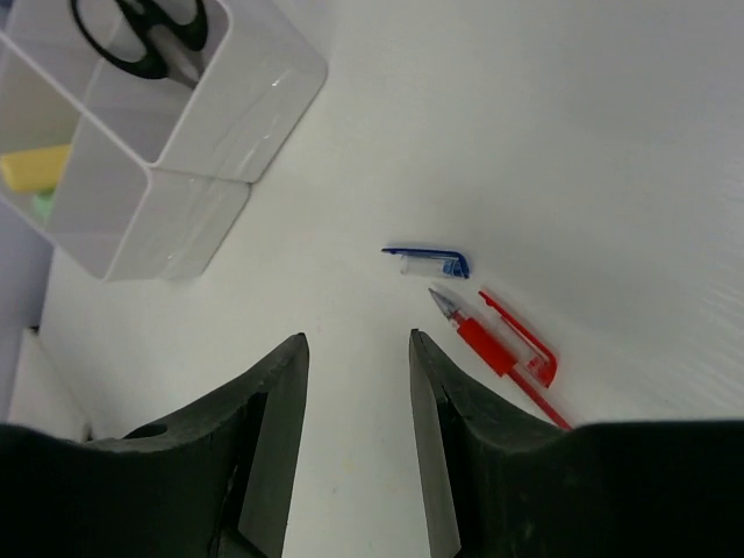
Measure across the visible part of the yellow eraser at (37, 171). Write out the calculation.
Actual size ≈ 2.8 cm
Edge pixels: (33, 149), (41, 194)
Size in pixels = √((41 − 33)² + (194 − 149)²) = 46 px
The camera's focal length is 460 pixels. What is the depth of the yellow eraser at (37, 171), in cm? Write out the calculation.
Distance from the camera = focal length × actual size ÷ size in pixels = 460 × 2.8 ÷ 46 = 28.0 cm
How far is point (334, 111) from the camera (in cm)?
26.2
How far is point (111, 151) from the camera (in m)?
0.27
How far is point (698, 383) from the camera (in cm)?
16.6
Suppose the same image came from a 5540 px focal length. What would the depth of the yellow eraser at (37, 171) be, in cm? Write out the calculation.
Distance from the camera = focal length × actual size ÷ size in pixels = 5540 × 2.8 ÷ 46 = 337.2 cm
